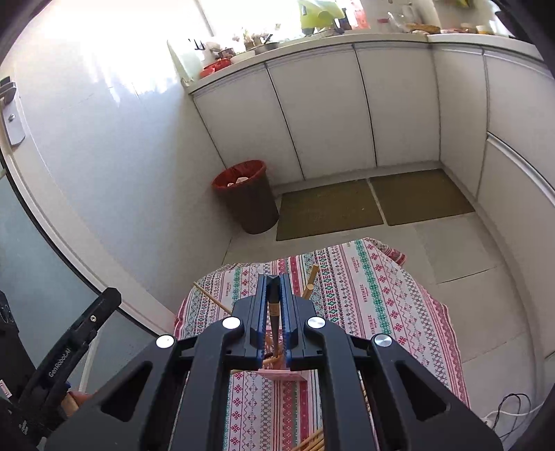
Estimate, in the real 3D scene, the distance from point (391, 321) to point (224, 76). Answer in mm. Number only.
1096
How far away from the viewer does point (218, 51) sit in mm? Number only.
1079
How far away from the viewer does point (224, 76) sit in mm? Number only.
794
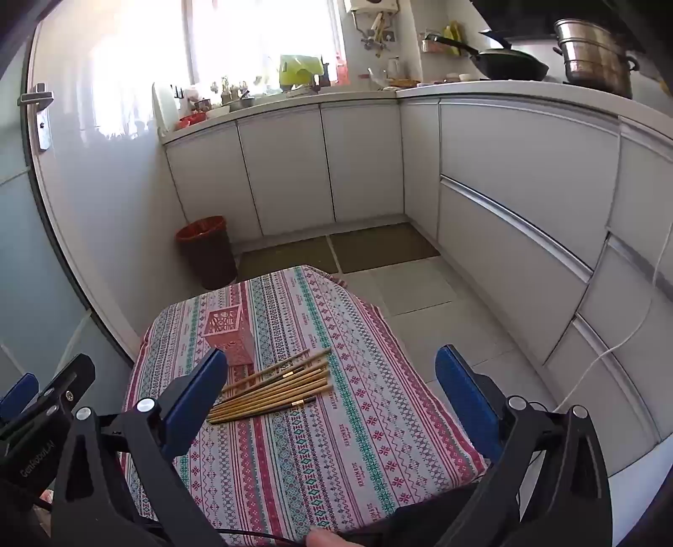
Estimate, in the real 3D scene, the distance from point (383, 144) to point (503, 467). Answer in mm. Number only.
1384
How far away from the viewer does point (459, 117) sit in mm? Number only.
678
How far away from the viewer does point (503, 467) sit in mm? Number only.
42
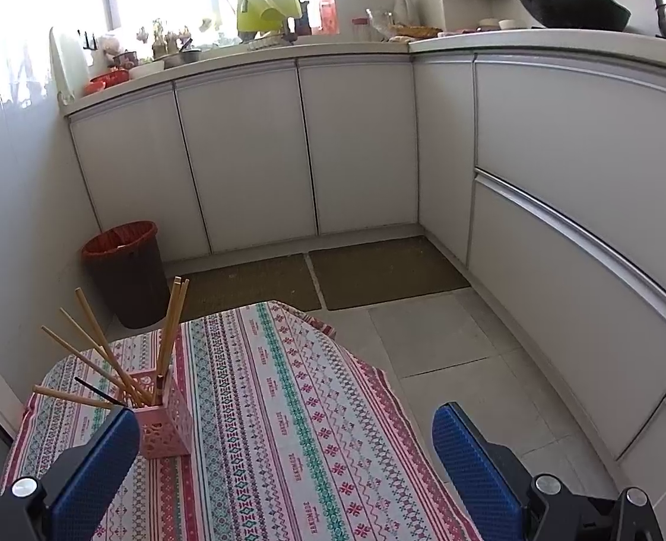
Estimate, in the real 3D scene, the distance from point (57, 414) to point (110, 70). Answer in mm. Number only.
1559
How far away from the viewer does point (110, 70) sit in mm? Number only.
1287
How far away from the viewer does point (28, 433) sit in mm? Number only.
412
